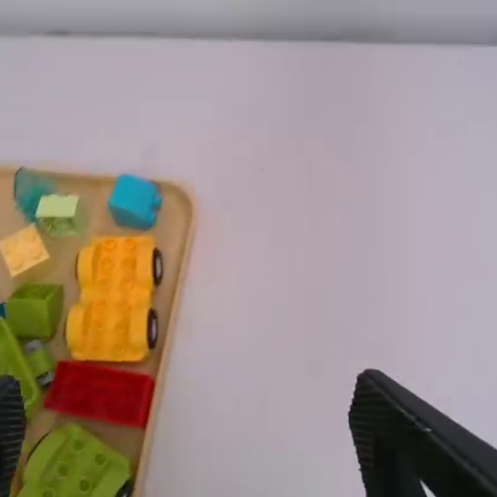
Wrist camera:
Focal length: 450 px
Does the long red block at (99, 393) come before or after the image centre in a left-to-right scan?
Before.
If the photo were flipped vertically, which side would the long red block at (99, 393) be on, right or left?
Left.
